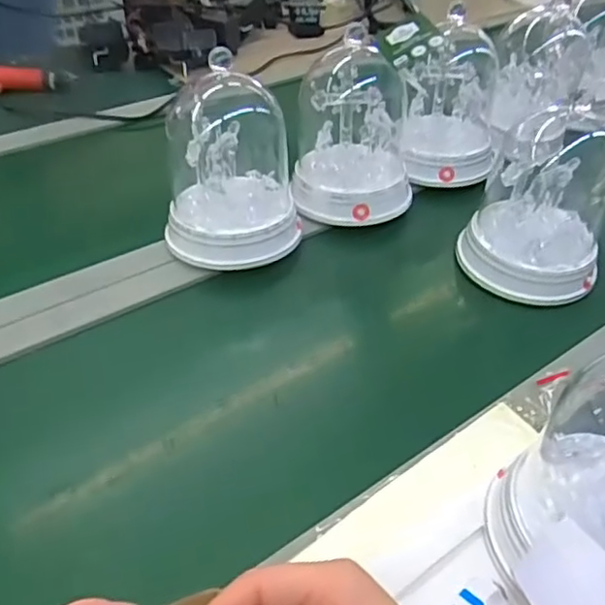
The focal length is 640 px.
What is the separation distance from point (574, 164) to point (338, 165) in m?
0.27

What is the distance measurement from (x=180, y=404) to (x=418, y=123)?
0.50 m

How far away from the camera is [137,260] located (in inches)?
27.77

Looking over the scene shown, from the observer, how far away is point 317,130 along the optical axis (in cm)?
77.5

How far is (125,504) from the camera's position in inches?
34.86

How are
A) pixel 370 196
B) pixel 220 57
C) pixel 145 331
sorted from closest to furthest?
pixel 220 57, pixel 370 196, pixel 145 331

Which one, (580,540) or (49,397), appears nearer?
(580,540)

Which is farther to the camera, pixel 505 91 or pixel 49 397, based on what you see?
pixel 505 91

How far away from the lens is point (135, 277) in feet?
2.28

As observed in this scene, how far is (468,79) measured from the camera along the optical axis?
827 millimetres

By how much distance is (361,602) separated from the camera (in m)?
0.28

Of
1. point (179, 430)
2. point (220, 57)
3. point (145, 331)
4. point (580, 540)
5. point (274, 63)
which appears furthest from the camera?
point (274, 63)

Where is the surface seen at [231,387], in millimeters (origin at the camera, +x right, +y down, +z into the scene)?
(-105, 125, 939)

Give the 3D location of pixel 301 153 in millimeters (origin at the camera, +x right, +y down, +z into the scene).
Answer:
(-2, -181, 777)

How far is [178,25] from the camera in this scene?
3.547ft

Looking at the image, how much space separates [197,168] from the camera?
68.9 cm

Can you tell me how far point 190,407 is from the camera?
913 millimetres

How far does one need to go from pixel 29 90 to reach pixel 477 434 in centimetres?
85.6

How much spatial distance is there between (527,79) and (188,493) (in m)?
0.75

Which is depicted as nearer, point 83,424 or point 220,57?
point 220,57

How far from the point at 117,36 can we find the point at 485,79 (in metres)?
0.64

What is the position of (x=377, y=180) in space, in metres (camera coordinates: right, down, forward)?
(0.090, -0.146, 0.764)

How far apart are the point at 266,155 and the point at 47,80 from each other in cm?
52.6
